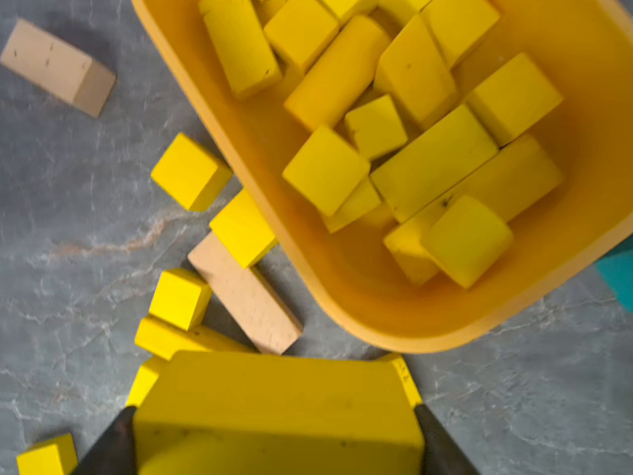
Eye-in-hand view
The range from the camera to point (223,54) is 228 millimeters.
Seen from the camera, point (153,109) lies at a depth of 250 millimeters.
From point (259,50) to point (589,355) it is 235 millimeters.
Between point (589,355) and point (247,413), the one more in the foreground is point (247,413).
